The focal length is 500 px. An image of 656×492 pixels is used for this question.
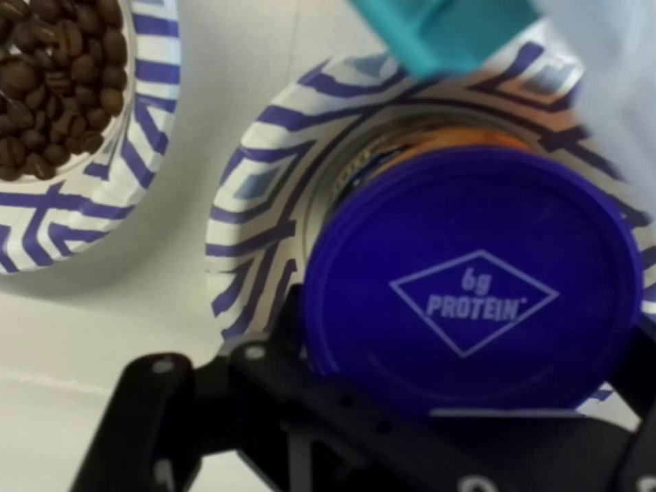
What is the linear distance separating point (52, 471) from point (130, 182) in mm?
173

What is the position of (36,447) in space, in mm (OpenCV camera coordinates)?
(-135, 94, 239)

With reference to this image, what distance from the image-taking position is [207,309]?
20.6 cm

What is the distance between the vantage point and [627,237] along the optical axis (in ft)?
0.385

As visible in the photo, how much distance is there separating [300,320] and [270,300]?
0.042m

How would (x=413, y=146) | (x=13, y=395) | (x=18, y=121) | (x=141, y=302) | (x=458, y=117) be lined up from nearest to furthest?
(x=413, y=146)
(x=458, y=117)
(x=18, y=121)
(x=141, y=302)
(x=13, y=395)

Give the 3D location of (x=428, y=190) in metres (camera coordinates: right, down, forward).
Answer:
(0.024, -0.013, 0.116)

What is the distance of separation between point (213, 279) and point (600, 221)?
4.29 inches

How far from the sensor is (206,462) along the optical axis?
0.235m

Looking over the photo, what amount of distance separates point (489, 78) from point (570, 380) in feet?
0.280

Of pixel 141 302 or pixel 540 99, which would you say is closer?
pixel 540 99

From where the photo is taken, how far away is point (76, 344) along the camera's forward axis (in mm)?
216

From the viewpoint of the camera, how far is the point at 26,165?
0.599 feet

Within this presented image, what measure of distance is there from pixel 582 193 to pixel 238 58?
11.8 centimetres

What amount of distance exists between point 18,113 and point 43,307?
80mm

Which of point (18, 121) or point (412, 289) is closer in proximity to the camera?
point (412, 289)

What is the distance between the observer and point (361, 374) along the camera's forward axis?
0.446 feet

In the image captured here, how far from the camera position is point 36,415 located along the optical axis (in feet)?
0.761

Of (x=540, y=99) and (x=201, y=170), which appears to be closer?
(x=540, y=99)

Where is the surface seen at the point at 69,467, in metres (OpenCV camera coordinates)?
(-0.122, 0.105, 0.242)

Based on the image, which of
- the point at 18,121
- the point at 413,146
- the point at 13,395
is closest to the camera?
the point at 413,146

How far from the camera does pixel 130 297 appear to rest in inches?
8.12

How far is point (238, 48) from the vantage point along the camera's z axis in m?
0.170
